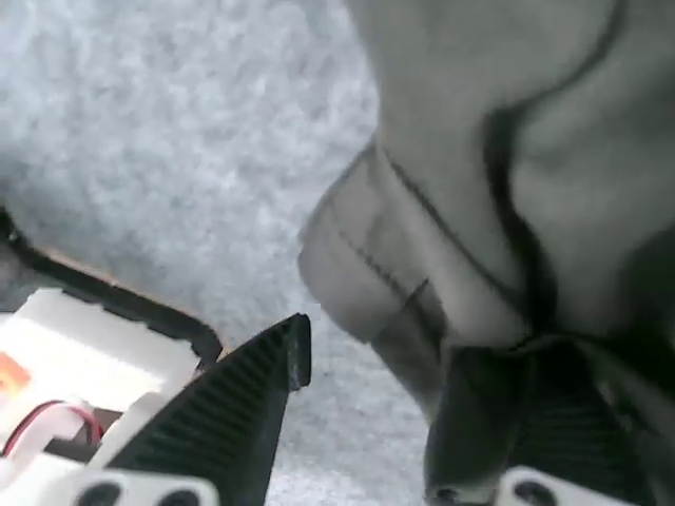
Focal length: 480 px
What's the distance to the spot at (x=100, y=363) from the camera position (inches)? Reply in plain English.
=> Looking through the camera, the spot at (x=100, y=363) is about 6.0 in away.
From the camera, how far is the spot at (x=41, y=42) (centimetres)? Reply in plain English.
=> From the viewpoint of this photo, the spot at (x=41, y=42) is 9.9 cm away.
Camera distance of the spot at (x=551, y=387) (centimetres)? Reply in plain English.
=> From the viewpoint of this photo, the spot at (x=551, y=387) is 9.8 cm away.
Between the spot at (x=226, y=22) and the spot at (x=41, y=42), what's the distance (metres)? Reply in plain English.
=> The distance of the spot at (x=226, y=22) from the spot at (x=41, y=42) is about 0.043 m.
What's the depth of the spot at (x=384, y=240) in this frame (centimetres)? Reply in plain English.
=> In camera coordinates, the spot at (x=384, y=240) has a depth of 10.9 cm.
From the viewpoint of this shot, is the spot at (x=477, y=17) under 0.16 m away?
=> Yes
